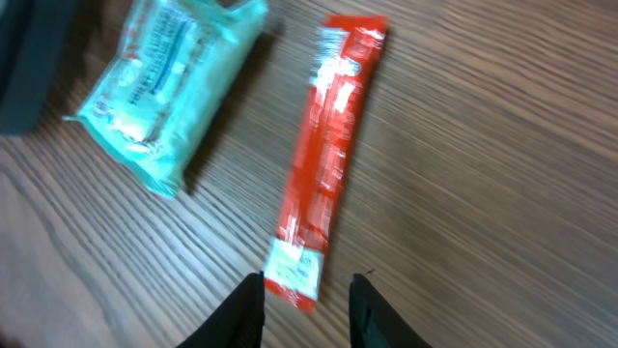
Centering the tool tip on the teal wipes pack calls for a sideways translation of 9 cm to the left.
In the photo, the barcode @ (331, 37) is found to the right of the gripper.
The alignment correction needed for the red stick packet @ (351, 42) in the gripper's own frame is 2 cm to the right and 7 cm up.
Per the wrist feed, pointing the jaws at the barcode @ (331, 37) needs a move up.
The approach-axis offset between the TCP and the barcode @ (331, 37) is 11 cm.
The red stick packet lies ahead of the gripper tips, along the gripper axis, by 10 cm.
